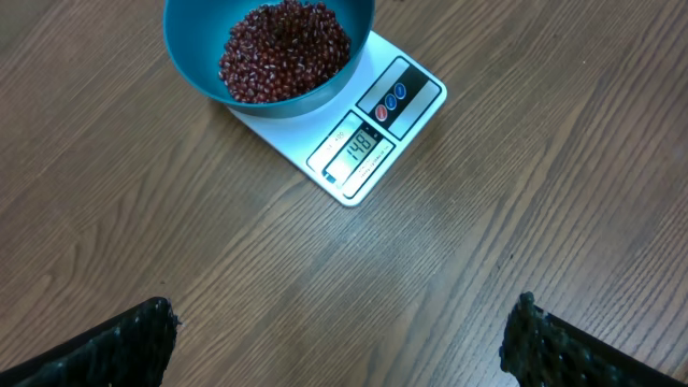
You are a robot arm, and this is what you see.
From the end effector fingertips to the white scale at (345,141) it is 9.7in.
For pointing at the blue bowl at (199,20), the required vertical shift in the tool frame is up.
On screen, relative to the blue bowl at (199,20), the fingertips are lower.
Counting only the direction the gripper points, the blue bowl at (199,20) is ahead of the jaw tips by 10.5in.
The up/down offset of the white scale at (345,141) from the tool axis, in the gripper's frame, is 1.1in down.
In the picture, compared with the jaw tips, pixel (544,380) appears lower.
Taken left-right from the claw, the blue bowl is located 5.0in left.
